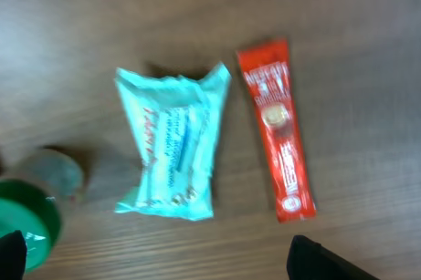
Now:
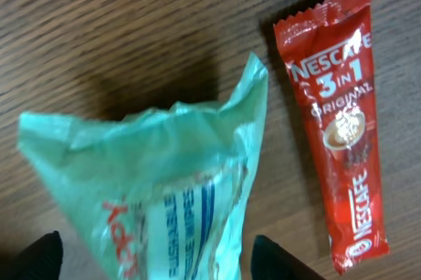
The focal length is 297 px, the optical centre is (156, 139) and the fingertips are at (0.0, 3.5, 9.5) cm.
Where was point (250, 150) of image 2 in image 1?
[212, 107]
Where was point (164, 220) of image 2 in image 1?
[166, 120]
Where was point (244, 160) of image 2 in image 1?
[207, 109]
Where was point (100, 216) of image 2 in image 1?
[141, 112]
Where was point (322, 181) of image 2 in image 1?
[265, 147]
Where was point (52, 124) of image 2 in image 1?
[129, 75]
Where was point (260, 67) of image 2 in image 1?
[225, 70]
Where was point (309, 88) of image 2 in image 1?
[254, 88]
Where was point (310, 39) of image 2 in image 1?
[255, 63]
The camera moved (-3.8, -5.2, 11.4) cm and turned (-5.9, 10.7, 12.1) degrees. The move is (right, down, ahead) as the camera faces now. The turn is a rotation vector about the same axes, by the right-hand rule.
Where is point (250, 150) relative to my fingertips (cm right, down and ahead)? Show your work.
In image 1: (212, 107)
Lens distortion: small
Without the rotation = (212, 107) rotated by (5.9, -10.7, -12.1) degrees = (146, 71)
Parallax in x = 146 − 250 = -104 px
Pixels from centre = 146 − 156 = -10 px
Depth = (focal length × move right − pixels from centre × move ahead) / parallax = (297 × (-3.8) − (-10) × 11.4) / (-104) = (-1128.6 − (-114)) / (-104) = -1014.6 / (-104) = 9.8 cm
Right of the camera = (x − centre x) × depth / focal length = (250 − 156) × 9.8 / 297 = 3.1 cm
Down from the camera = (y − centre y) × depth / focal length = (150 − 139) × 9.8 / 297 = 0.4 cm
Offset = (right, down, depth) − fingertips = (3.1, 0.4, 9.8) − (0.0, 3.5, 9.5) = (3.1, -3.1, 0.3) cm
Would the fingertips close on that exact spot? no
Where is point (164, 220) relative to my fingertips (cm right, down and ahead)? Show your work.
In image 1: (166, 120)
Lens distortion: small
Without the rotation = (166, 120) rotated by (5.9, -10.7, -12.1) degrees = (103, 93)
Parallax in y = 93 − 220 = -127 px
Pixels from centre = 93 − 139 = -46 px
Depth = (focal length × move down − pixels from centre × move ahead) / parallax = (297 × (-5.2) − (-46) × 11.4) / (-127) = (-1544.4 − (-524.4)) / (-127) = -1020 / (-127) = 8.0 cm
Right of the camera = (x − centre x) × depth / focal length = (164 − 156) × 8.0 / 297 = 0.2 cm
Down from the camera = (y − centre y) × depth / focal length = (220 − 139) × 8.0 / 297 = 2.2 cm
Offset = (right, down, depth) − fingertips = (0.2, 2.2, 8.0) − (0.0, 3.5, 9.5) = (0.2, -1.3, -1.5) cm
Would the fingertips close on that exact spot? maybe
